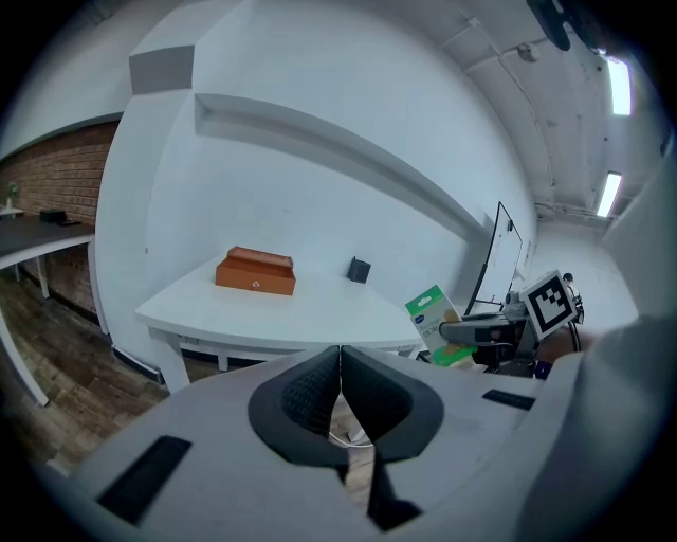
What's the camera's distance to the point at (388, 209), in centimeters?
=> About 123.8 cm
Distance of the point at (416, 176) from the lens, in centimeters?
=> About 111.1 cm
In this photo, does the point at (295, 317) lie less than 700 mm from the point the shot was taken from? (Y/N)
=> Y
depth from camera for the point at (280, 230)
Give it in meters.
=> About 1.012 m
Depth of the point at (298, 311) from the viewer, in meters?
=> About 0.557 m
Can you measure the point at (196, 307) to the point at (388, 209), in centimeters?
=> About 134.5 cm
